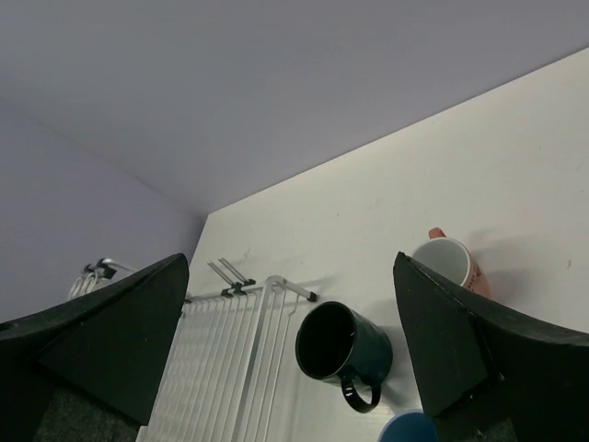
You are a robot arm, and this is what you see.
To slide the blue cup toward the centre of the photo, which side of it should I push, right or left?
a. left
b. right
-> b
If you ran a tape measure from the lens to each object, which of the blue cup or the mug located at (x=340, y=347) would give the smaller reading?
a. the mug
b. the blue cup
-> b
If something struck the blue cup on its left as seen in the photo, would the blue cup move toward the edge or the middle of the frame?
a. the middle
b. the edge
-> b
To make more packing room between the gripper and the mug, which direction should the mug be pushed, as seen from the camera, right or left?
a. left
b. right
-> b
